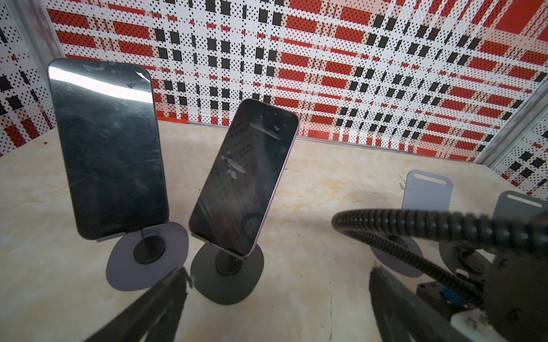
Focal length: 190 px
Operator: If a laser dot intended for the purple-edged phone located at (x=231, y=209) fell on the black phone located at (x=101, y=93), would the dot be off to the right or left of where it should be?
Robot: left
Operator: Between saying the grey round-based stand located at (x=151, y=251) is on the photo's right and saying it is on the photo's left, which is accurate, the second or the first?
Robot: the second
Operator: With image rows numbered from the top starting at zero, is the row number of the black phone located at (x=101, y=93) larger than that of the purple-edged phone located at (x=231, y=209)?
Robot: no
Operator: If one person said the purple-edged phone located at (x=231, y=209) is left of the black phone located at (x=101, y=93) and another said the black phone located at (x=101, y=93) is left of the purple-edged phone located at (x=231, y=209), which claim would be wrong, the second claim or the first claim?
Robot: the first claim
